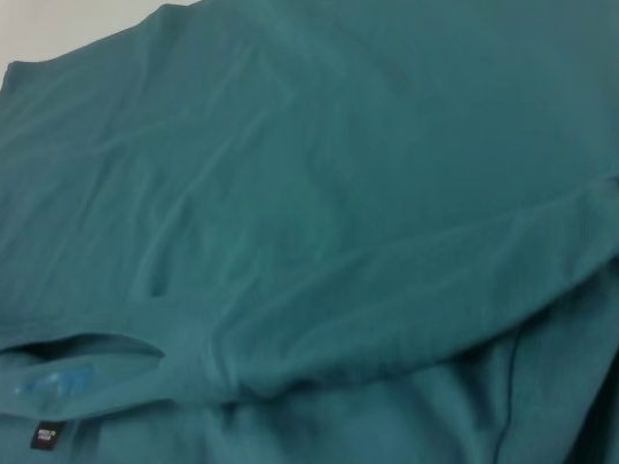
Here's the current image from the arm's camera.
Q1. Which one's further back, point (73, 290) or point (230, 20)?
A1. Point (230, 20)

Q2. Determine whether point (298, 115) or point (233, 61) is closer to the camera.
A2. Point (298, 115)

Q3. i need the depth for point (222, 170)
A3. 40.5 cm

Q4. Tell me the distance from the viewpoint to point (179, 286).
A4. 35.7 cm

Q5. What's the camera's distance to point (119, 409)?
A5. 32.4 cm

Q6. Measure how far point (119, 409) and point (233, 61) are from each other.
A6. 25.5 cm

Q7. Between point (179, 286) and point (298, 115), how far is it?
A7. 12.2 cm

